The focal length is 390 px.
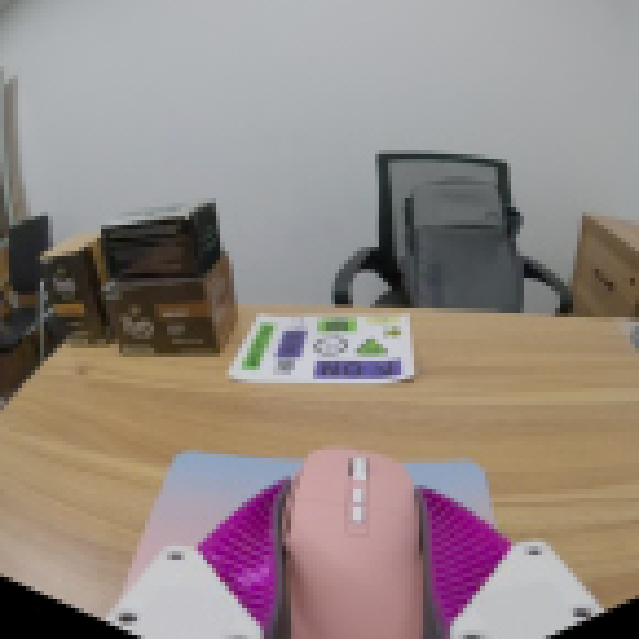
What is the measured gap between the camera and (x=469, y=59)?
116.8 cm

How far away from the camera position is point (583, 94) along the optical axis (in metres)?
1.105

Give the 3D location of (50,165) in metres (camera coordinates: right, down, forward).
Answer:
(-1.521, -0.880, 1.618)

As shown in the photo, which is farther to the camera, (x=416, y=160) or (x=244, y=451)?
(x=416, y=160)

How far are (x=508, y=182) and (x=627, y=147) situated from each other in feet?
2.741

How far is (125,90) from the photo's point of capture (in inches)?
55.27

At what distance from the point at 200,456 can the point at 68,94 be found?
2129 mm

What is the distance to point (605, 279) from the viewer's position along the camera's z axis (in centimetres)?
92.1

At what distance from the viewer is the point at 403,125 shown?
53.45 inches

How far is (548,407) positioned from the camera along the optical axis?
0.330m

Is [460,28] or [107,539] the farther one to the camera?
[460,28]

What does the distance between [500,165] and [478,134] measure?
347 mm

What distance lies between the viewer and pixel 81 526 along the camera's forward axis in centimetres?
24.5

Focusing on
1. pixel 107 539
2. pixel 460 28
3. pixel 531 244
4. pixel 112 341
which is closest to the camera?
pixel 107 539

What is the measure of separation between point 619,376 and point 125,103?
200.7 cm

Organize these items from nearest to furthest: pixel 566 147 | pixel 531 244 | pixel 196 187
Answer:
pixel 566 147 < pixel 531 244 < pixel 196 187

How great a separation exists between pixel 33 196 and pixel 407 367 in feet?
7.848

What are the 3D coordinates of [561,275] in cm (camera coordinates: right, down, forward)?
(110.1, -21.6, 150.7)

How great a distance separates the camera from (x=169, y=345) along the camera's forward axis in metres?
0.462

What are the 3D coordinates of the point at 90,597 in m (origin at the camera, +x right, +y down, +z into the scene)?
(-0.177, 0.202, 0.186)

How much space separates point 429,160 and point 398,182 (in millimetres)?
128

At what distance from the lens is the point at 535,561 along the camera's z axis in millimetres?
77

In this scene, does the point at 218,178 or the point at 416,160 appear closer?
the point at 416,160
